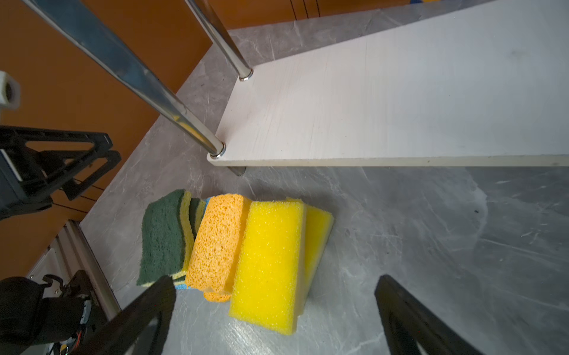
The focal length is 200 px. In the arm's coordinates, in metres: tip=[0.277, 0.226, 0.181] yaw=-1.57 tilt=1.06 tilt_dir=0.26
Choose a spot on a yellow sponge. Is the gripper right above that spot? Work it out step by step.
Yellow sponge: pixel (271, 260)
Where the gripper would land: (337, 293)
Gap right in the image ≈ -0.052 m
Gap up in the image ≈ 0.027 m
Image right, in the arm's axes = (cos(yaw), sin(yaw)) = (cos(-1.57), sin(-1.57)) = (0.001, -1.000)
Image up, in the arm's axes = (-sin(yaw), cos(yaw)) = (1.000, 0.001)
Move = gap right · image right + gap up · image up = -0.052 · (0.001, -1.000) + 0.027 · (1.000, 0.001) = (0.027, 0.052) m
New position = tip + move = (0.277, 0.226) + (0.027, 0.052) = (0.304, 0.278) m
Length of the move = √(0.027² + 0.052²) = 0.059 m
Lined up (within 0.02 m)? 0.059 ≥ 0.02, so no
